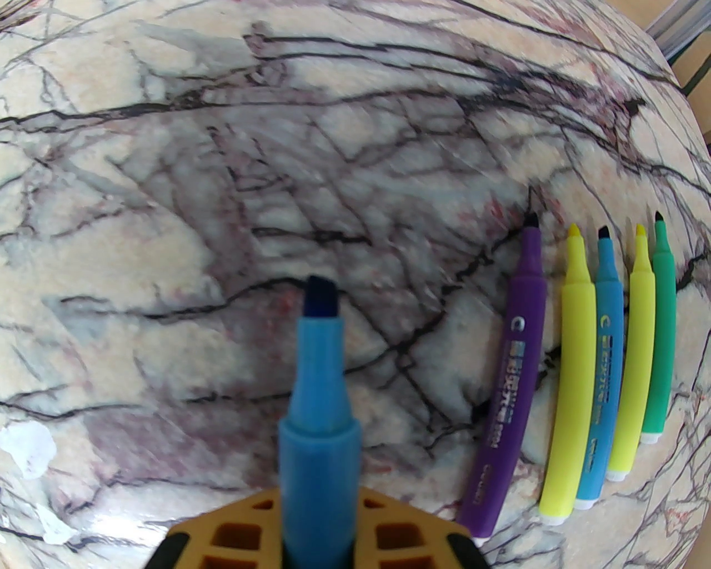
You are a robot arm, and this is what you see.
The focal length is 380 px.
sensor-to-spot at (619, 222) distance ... 13.5cm
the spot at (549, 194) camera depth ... 13.2cm
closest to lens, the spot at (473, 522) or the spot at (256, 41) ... the spot at (473, 522)
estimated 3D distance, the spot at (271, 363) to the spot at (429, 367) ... 5.1cm
